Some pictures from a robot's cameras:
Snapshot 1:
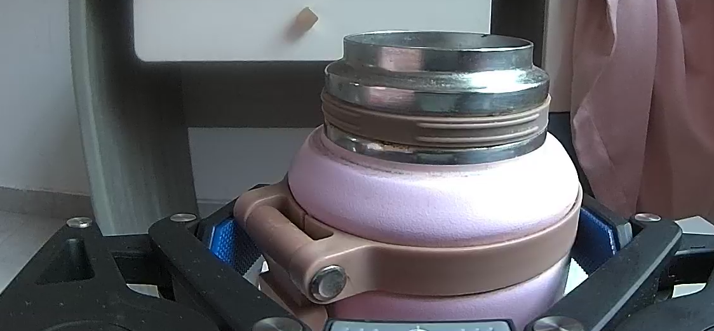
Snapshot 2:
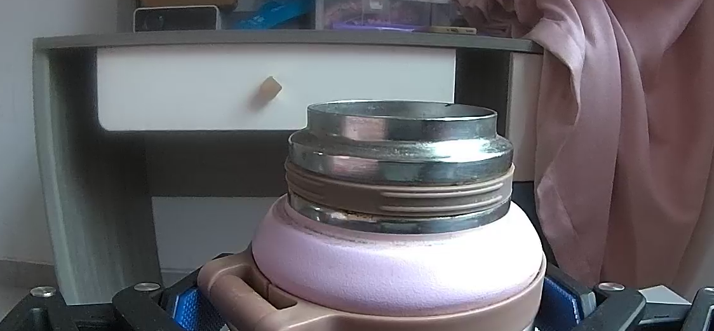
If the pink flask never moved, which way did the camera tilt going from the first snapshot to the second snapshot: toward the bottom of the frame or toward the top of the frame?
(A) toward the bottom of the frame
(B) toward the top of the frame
B
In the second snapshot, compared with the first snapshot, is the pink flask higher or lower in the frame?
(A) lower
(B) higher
A
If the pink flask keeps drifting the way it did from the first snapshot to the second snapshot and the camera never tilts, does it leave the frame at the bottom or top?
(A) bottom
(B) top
A
